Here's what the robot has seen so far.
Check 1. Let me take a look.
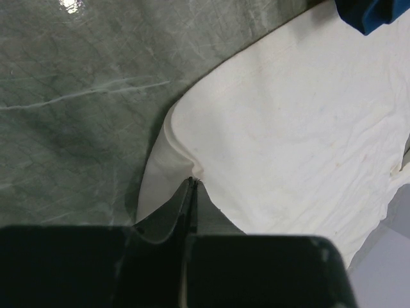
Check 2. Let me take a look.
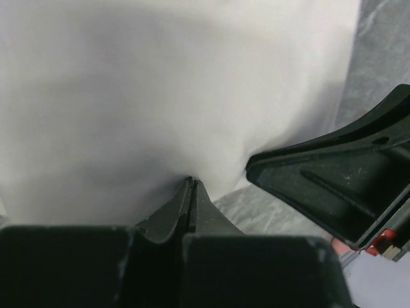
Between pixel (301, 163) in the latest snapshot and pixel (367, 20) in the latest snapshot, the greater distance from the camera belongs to pixel (367, 20) in the latest snapshot.
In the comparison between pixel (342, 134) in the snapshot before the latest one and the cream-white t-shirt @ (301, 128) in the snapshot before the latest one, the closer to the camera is the cream-white t-shirt @ (301, 128) in the snapshot before the latest one.
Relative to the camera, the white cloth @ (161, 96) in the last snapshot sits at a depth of 14 centimetres.
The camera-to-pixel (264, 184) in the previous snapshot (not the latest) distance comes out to 26 centimetres.
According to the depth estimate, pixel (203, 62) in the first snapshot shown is 16 centimetres from the camera.
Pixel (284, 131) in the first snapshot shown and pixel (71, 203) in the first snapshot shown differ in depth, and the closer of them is pixel (71, 203) in the first snapshot shown.
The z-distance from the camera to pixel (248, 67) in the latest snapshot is 17 centimetres.
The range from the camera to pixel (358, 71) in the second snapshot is 30 centimetres.
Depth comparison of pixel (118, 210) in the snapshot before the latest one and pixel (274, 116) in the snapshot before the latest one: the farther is pixel (274, 116) in the snapshot before the latest one.
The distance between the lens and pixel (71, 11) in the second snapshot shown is 10 centimetres.
